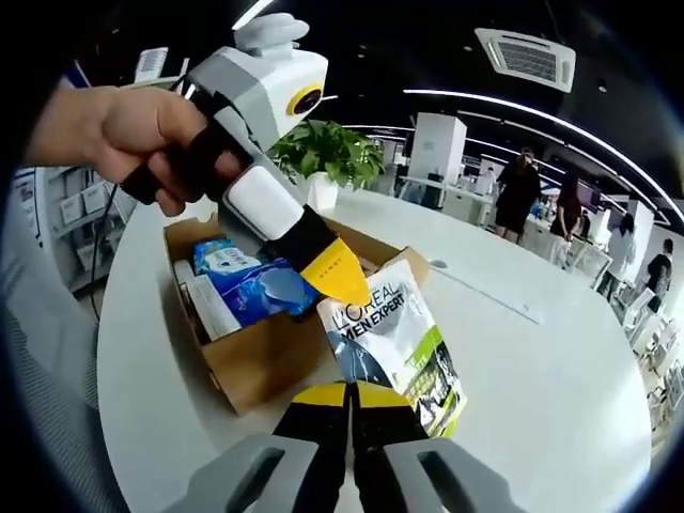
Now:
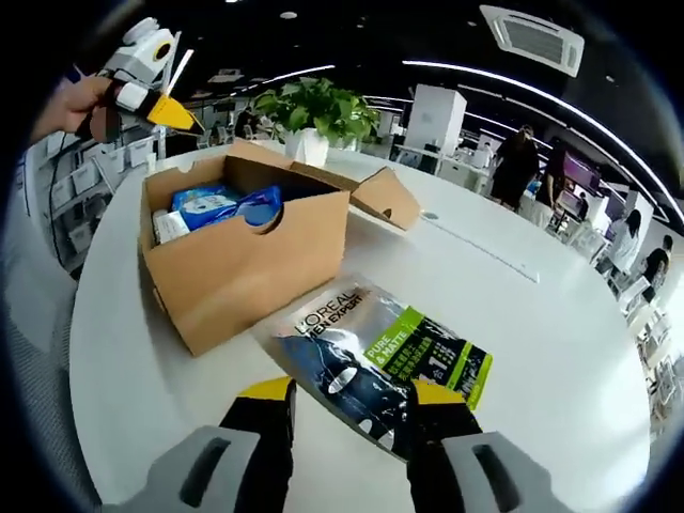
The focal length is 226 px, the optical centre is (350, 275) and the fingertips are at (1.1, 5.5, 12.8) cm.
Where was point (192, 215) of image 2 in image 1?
[219, 275]
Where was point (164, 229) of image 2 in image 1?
[197, 297]
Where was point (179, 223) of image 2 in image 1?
[212, 293]
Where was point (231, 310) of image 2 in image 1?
[273, 379]
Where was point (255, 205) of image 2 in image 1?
[279, 268]
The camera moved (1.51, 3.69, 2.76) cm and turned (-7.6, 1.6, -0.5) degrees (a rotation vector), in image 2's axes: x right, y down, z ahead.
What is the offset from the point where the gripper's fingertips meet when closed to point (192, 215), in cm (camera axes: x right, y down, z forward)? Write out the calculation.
Same point in image 1: (219, 275)
Lens distortion: too large to triangulate
Depth by eye ≈ 21.9 cm
Right of the camera ≈ -19.2 cm
Down from the camera ≈ -7.3 cm
From the fingertips = (right, down, depth) - fingertips = (-19.2, -7.3, 21.9) - (1.1, 5.5, 12.8) = (-20.3, -12.8, 9.1) cm
If I closed now, would that point be between the fingertips? no
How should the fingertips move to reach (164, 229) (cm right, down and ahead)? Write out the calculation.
Same point in image 1: (197, 297)
Lens distortion: too large to triangulate
Depth by eye ≈ 14.3 cm
Right of the camera ≈ -16.2 cm
Down from the camera ≈ -4.0 cm
From the fingertips = (right, down, depth) - fingertips = (-16.2, -4.0, 14.3) - (1.1, 5.5, 12.8) = (-17.3, -9.5, 1.5) cm
If I closed now, would that point be between the fingertips? no
